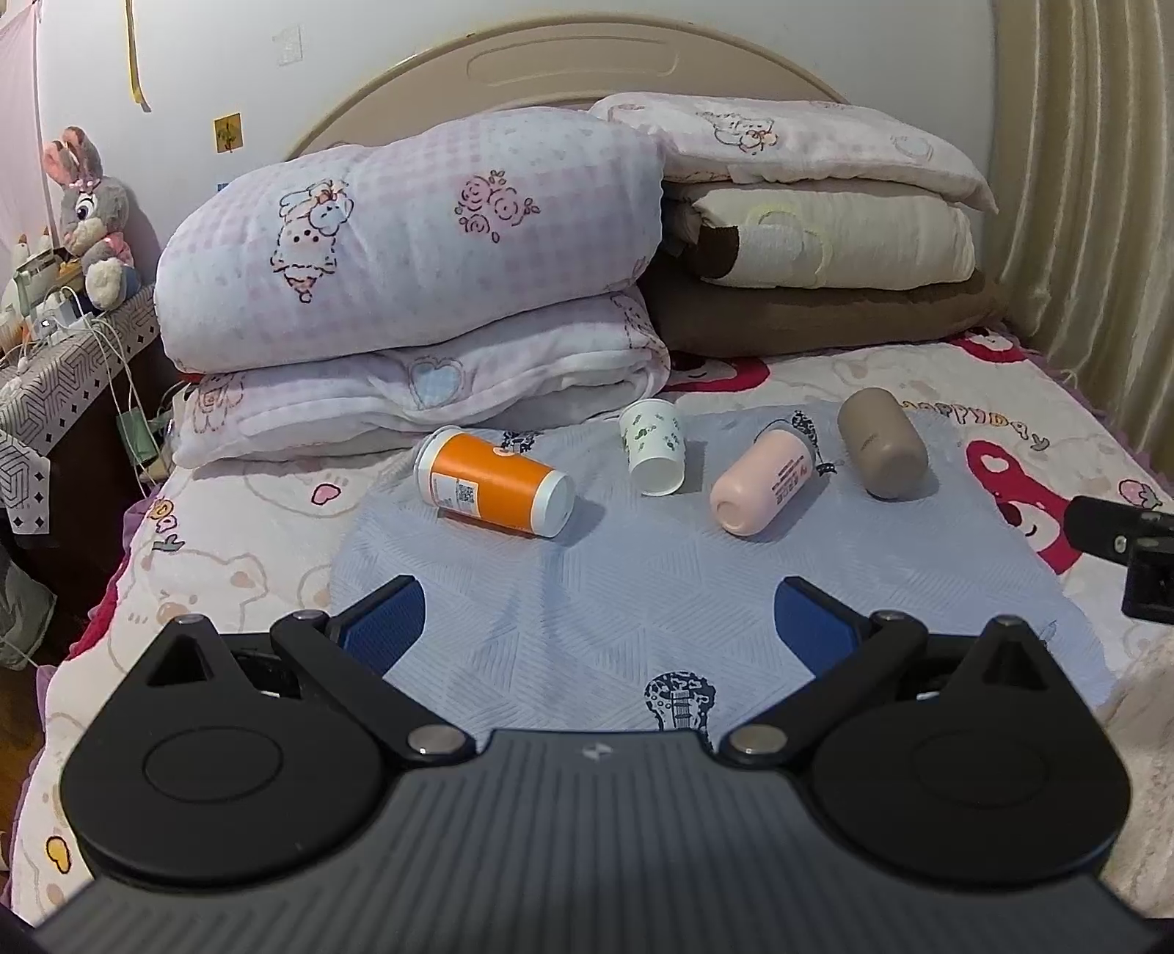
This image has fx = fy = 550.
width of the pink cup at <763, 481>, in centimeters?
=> about 5.9 centimeters
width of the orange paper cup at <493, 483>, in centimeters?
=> about 6.9 centimeters
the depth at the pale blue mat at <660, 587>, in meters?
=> about 0.437 meters
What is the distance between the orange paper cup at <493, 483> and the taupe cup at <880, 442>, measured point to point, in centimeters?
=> about 36.1 centimeters
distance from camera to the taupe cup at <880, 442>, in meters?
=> about 0.469 meters
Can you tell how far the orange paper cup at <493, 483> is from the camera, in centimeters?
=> about 47.2 centimeters
